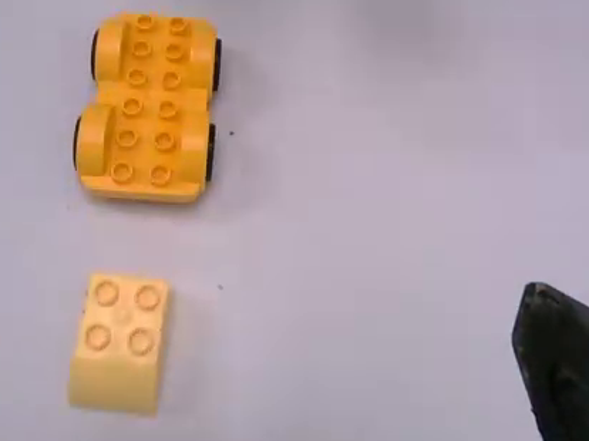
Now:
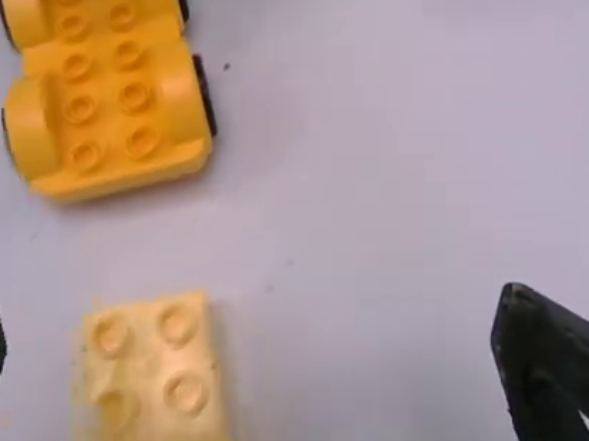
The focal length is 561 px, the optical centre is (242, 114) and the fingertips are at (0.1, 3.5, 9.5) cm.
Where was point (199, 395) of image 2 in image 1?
[148, 344]
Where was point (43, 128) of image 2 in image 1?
[101, 144]
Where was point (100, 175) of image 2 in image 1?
[127, 187]
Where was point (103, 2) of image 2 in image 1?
[162, 65]
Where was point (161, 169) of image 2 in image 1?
[167, 195]
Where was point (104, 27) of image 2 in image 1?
[158, 84]
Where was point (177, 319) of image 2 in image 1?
[148, 294]
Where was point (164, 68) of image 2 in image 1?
[188, 127]
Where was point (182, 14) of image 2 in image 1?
[213, 88]
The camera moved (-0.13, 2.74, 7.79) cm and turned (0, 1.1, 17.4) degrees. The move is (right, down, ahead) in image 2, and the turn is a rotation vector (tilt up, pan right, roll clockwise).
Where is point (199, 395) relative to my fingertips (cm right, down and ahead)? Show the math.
Match in image 1: (148, 344)
Lens distortion: small
Corrected for the turn = (148, 344) rotated by (0, -1.1, -17.4) degrees = (210, 364)
Parallax in y = 364 - 395 = -31 px
Pixels from centre = 364 - 114 = 250 px
Depth = (focal length * move down - pixels from centre * move ahead) / parallax = (561 * 2.74 - 250 * 7.79) / (-31) = (1537.14 - 1947.5) / (-31) = -410.36 / (-31) = 13.2 cm
Right of the camera = (x - centre x) * depth / focal length = (199 - 242) * 13.2 / 561 = -1.0 cm
Down from the camera = (y - centre y) * depth / focal length = (395 - 114) * 13.2 / 561 = 6.6 cm
Offset = (right, down, depth) - fingertips = (-1.0, 6.6, 13.2) - (0.1, 3.5, 9.5) = (-1.1, 3.1, 3.7) cm
Between the fingers? no
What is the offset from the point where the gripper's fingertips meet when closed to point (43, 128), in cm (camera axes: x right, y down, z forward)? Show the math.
Match in image 1: (101, 144)
Lens distortion: small
Corrected for the turn = (101, 144) rotated by (0, -1.1, -17.4) degrees = (105, 187)
Parallax in x = 105 - 43 = 62 px
Pixels from centre = 105 - 242 = -137 px
Depth = (focal length * move right - pixels from centre * move ahead) / parallax = (561 * (-0.13) - (-137) * 7.79) / 62 = (-72.93 - (-1067.23)) / 62 = 994.3 / 62 = 16.0 cm
Right of the camera = (x - centre x) * depth / focal length = (43 - 242) * 16.0 / 561 = -5.7 cm
Down from the camera = (y - centre y) * depth / focal length = (128 - 114) * 16.0 / 561 = 0.4 cm
Offset = (right, down, depth) - fingertips = (-5.7, 0.4, 16.0) - (0.1, 3.5, 9.5) = (-5.8, -3.1, 6.5) cm
Between the fingers? no
